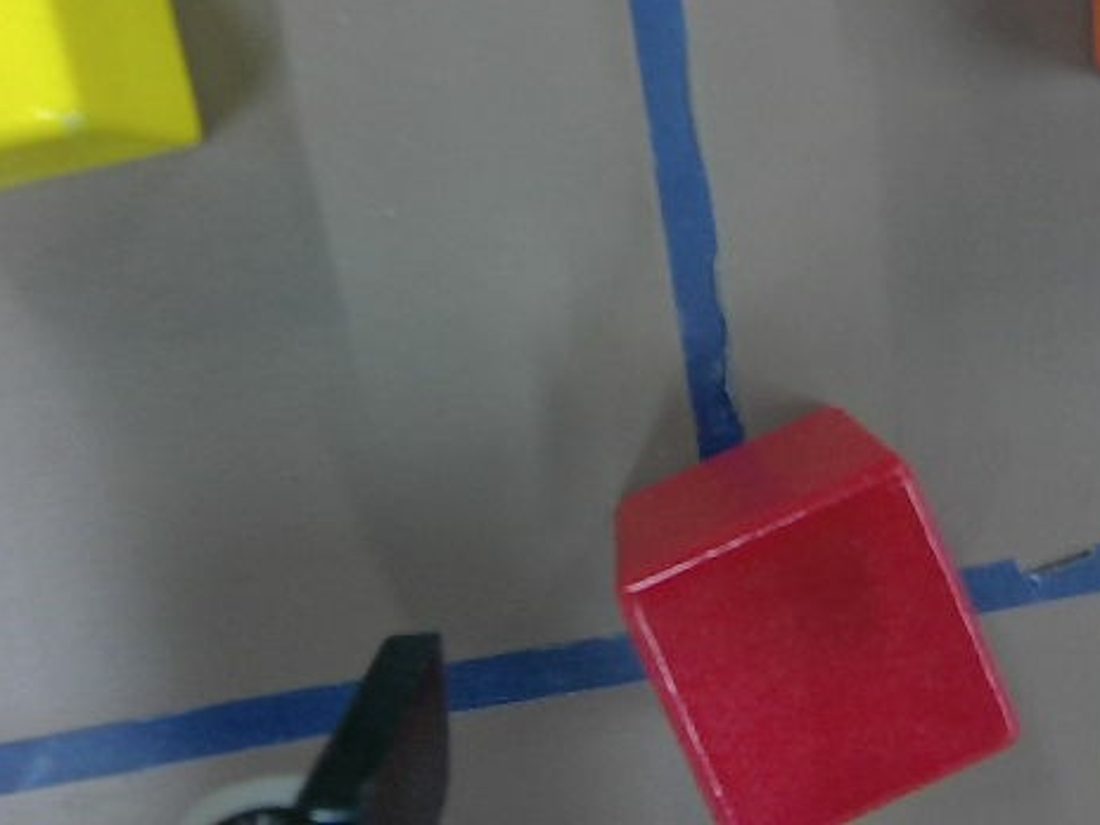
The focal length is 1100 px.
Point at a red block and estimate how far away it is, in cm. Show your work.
Location: (802, 622)
Edges: (660, 693), (949, 562)
Size in the image = sqrt((949 - 660)^2 + (693 - 562)^2) = 317 px
True size ≈ 5.6 cm
Distance = focal length * true size / size in the image = 1100 * 5.6 / 317 = 19.4 cm
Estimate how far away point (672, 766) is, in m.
0.243
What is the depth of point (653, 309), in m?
0.234
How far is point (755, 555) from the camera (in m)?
0.190
